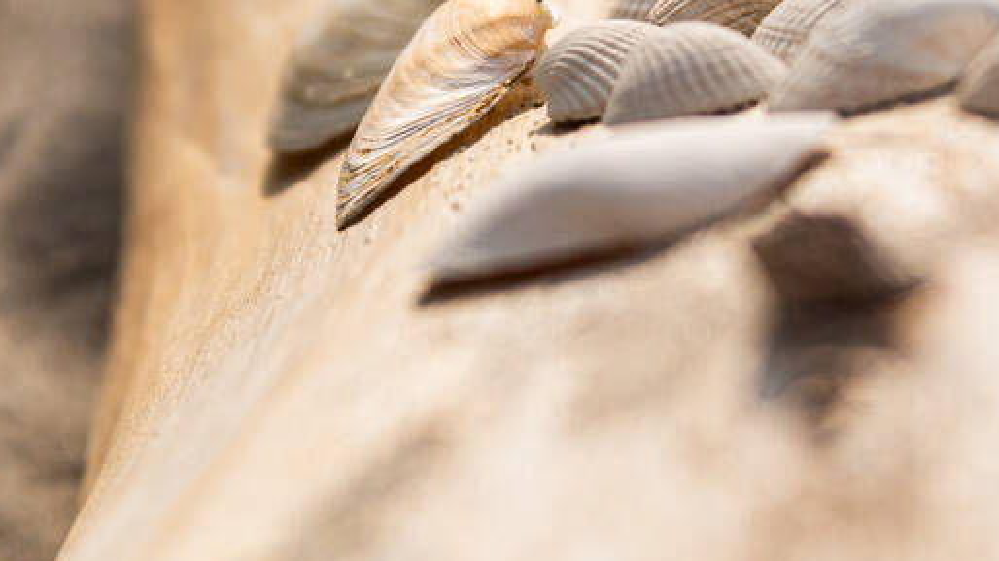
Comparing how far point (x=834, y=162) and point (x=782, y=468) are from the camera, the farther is point (x=834, y=162).
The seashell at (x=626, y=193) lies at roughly 12.5 inches from the camera.
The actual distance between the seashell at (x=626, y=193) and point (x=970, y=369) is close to 2.4 inches.
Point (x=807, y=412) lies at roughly 11.2 inches from the camera.
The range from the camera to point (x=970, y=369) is 11.2 inches.
